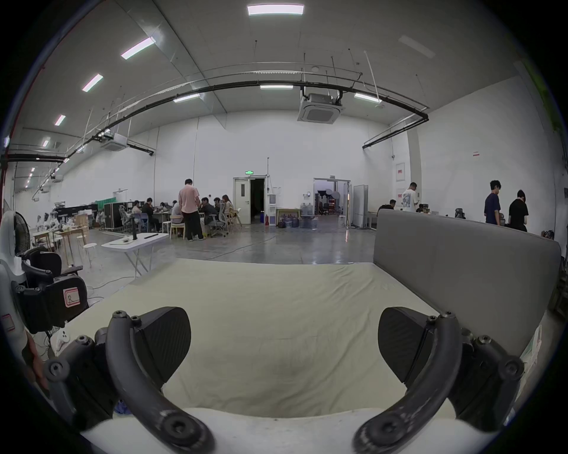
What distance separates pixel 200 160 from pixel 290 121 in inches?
174.13

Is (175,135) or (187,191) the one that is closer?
(187,191)

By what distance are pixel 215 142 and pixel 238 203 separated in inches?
119.99

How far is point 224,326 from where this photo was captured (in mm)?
641

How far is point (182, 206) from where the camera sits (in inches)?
156.22

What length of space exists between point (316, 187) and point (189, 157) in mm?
6146

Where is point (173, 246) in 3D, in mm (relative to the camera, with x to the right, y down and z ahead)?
(-2718, 481, 3563)

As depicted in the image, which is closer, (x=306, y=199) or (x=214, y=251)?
(x=214, y=251)

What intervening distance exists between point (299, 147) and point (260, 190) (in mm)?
2621

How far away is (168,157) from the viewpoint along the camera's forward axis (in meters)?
6.512

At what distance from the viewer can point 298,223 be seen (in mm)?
6566

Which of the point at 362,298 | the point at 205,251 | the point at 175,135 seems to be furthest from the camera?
the point at 175,135

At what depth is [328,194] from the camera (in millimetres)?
7690

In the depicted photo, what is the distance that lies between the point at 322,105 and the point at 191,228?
4512mm

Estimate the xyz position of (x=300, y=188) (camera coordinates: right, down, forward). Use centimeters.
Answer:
(69.7, -163.8, 701.3)

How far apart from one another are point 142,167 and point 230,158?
204.71 inches

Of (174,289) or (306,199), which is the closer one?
(174,289)

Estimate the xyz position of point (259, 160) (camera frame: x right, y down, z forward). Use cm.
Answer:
(-105.6, -284.4, 677.7)

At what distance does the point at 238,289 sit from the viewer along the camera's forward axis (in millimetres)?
1000

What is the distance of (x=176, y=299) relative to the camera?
795mm

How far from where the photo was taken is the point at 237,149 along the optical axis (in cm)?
665.5

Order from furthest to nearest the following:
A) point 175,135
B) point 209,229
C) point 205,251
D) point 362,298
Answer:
1. point 175,135
2. point 209,229
3. point 205,251
4. point 362,298

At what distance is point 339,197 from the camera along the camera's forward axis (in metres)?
7.673
